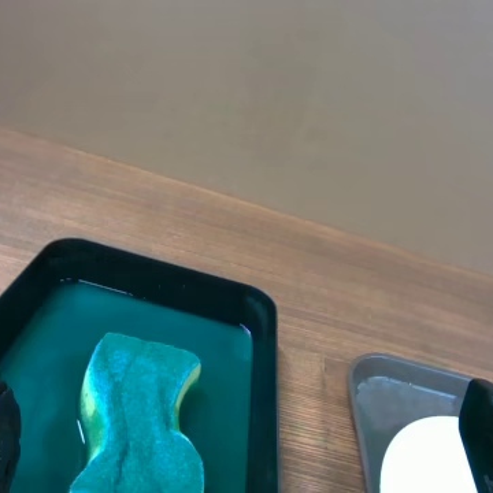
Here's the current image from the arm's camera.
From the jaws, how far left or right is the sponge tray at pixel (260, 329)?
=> About 1.6 centimetres right, I think.
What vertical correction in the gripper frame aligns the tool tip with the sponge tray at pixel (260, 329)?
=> Move 14.6 centimetres down.
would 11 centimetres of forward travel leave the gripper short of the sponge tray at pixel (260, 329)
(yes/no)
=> yes
